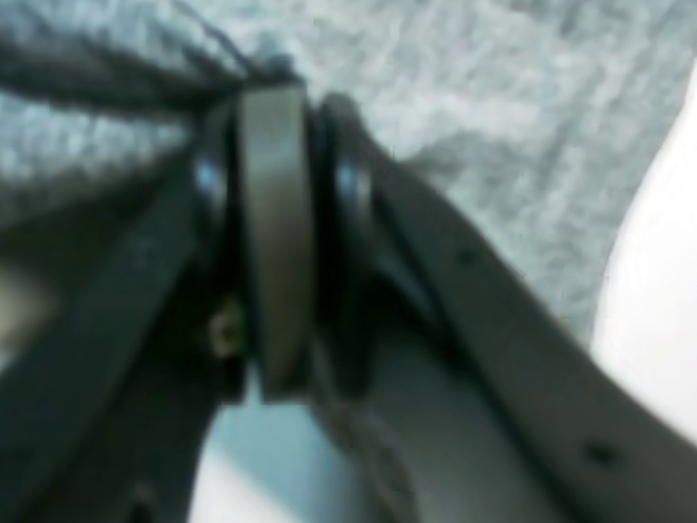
Question: What's the camera depth reading for the surface at (594,251)?
Answer: The depth is 17.5 cm.

Question: Tell me which of the surface at (641,247) and the surface at (343,132) sits nearer to the lens.
Answer: The surface at (343,132) sits closer.

Question: Tell me how far into the scene the surface at (522,409) sits, measured from the camera.
Answer: 6.3 cm from the camera.

